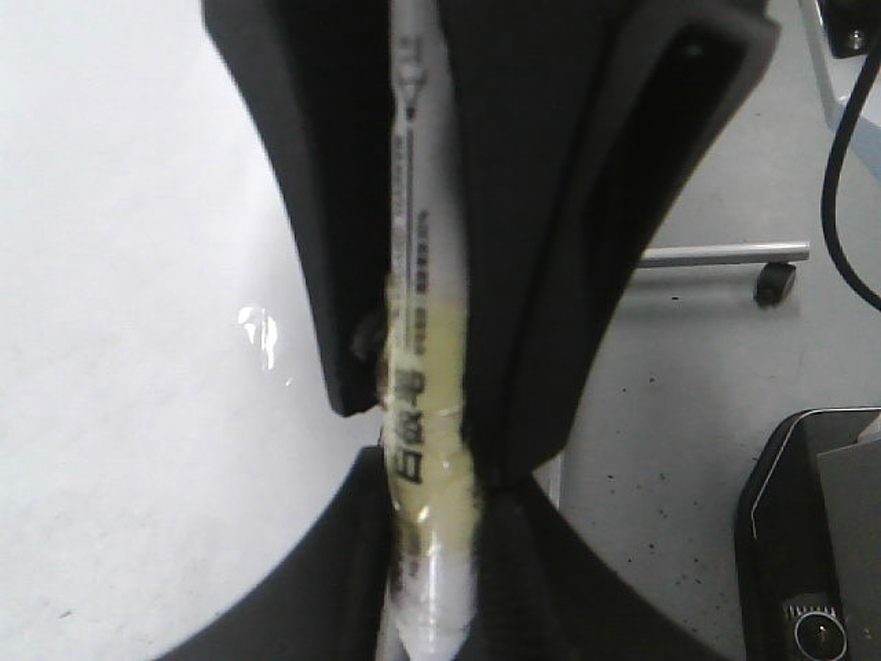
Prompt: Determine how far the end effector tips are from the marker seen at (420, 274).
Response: 4.9 cm

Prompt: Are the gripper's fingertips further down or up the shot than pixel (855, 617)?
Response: up

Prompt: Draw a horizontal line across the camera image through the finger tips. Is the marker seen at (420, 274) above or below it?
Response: above

